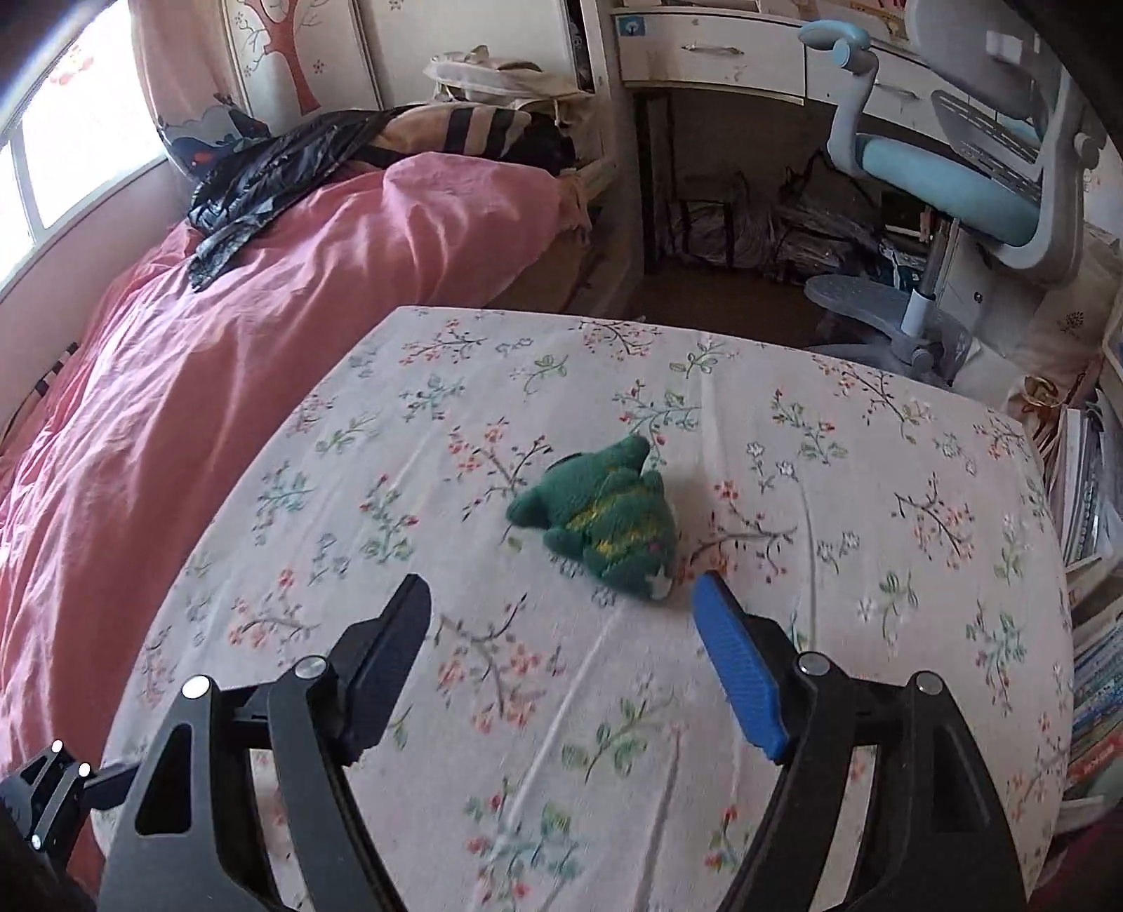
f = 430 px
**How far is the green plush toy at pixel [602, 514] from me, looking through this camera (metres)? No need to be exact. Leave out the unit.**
0.16

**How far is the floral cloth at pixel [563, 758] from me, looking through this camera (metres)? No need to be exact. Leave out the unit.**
0.12

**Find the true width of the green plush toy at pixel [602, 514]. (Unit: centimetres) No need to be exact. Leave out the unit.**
5

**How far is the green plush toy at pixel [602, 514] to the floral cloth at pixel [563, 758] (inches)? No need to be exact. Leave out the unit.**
4

